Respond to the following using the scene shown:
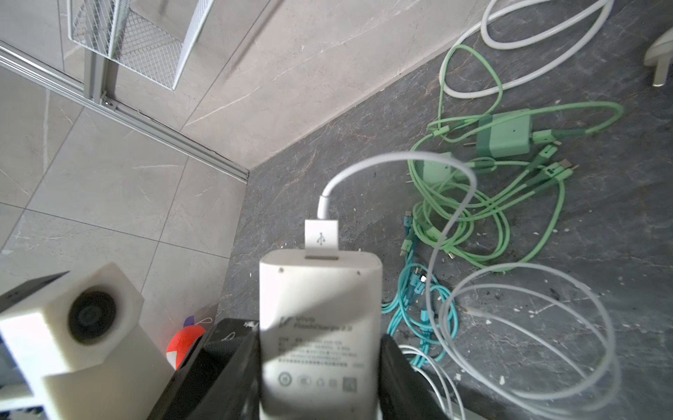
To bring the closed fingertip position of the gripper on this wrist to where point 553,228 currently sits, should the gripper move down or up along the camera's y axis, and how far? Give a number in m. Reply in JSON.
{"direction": "up", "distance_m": 0.034}

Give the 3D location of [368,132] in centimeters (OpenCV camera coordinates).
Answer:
(8.6, -13.6, 44.3)

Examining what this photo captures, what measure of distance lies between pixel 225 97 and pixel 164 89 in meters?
0.151

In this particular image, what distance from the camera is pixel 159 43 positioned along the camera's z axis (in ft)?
1.338

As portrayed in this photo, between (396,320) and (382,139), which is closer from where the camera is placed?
(396,320)

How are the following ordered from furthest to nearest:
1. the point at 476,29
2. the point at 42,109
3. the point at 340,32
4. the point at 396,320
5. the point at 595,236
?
1. the point at 42,109
2. the point at 340,32
3. the point at 476,29
4. the point at 396,320
5. the point at 595,236

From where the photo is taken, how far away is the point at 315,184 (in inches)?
20.18

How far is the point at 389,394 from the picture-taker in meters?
0.074

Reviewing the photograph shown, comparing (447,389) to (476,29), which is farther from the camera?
(476,29)

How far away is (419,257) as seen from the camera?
0.304m

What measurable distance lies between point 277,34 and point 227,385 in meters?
0.494

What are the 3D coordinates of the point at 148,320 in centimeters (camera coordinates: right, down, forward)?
(-45.2, 26.9, 61.3)

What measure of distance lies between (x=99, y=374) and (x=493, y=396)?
0.289 m

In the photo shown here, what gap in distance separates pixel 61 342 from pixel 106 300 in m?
0.020

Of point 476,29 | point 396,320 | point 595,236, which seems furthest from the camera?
point 476,29

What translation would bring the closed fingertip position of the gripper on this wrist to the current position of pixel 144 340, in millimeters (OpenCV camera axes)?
(-96, 17, 35)

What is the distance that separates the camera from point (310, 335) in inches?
3.20

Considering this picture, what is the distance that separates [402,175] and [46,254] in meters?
0.754

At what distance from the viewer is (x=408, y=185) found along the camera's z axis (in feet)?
1.138

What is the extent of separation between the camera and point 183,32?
0.423 m

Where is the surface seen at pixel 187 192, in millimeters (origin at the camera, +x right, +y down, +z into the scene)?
(-420, -51, 736)

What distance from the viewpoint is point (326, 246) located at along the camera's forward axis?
3.59 inches

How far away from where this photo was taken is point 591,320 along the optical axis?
187mm

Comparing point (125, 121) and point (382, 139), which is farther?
point (125, 121)

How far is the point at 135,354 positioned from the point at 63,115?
0.751 metres

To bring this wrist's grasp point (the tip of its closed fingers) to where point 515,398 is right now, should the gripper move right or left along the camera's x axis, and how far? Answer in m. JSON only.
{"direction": "right", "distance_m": 0.167}

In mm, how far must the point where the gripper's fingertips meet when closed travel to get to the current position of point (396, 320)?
233
